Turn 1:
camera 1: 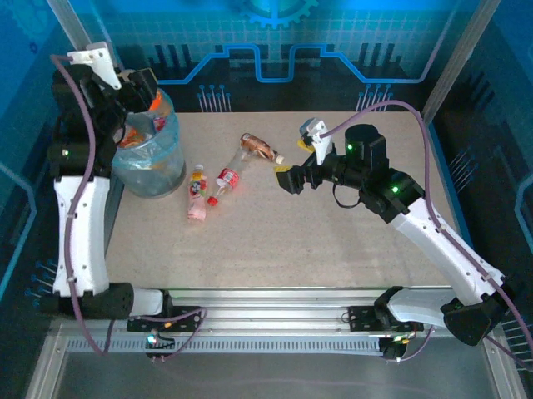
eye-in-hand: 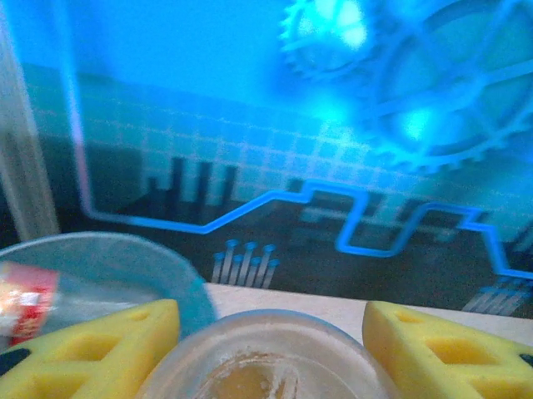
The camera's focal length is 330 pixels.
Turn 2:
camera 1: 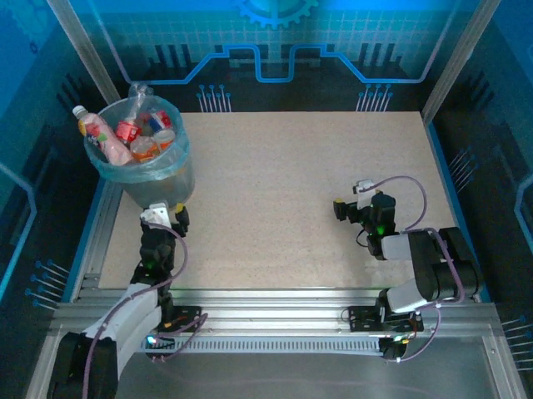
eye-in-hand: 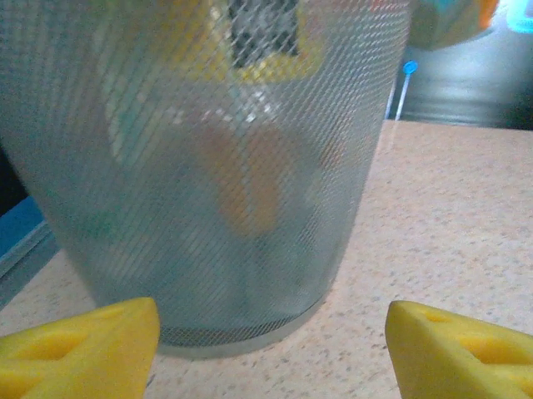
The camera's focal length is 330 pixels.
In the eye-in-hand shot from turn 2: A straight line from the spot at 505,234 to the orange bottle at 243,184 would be 30.6 cm long.
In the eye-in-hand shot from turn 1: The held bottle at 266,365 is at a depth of 6.9 cm.
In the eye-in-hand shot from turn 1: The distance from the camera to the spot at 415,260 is 67.1 cm.
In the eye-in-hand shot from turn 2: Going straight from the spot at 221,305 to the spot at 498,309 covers 21.4 cm.
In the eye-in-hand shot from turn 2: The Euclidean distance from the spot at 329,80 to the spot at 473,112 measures 51.2 cm.
